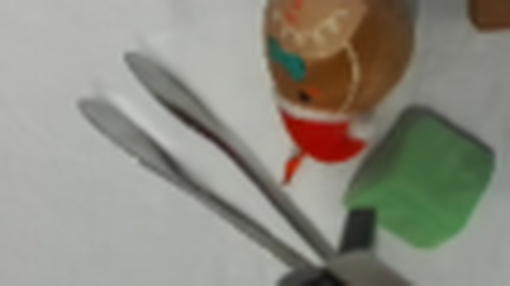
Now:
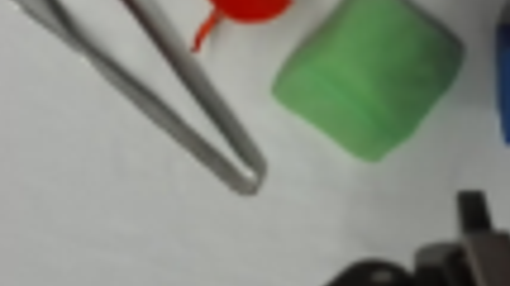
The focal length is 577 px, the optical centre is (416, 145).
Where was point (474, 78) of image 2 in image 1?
[506, 177]
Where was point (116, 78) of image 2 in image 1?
[219, 208]
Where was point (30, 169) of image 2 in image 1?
out of view
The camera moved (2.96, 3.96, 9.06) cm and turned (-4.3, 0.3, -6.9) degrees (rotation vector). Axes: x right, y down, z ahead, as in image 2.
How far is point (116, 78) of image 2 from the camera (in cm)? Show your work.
Same point in image 1: (219, 208)
Lens distortion: small
With the camera's turn undone = (219, 208) rotated by (4.3, -0.3, 6.9) degrees = (213, 140)
Shift in x = 213 - 116 = 97 px
Pixels from centre = 213 - 416 = -203 px
Depth = (focal length * move right - pixels from centre * move ahead) / shift = (577 * 2.96 - (-203) * 9.06) / 97 = (1707.92 - (-1839.18)) / 97 = 3547.1 / 97 = 36.6 cm
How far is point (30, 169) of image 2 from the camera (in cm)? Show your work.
Same point in image 1: out of view, so can't triangulate
Depth: about 41.3 cm
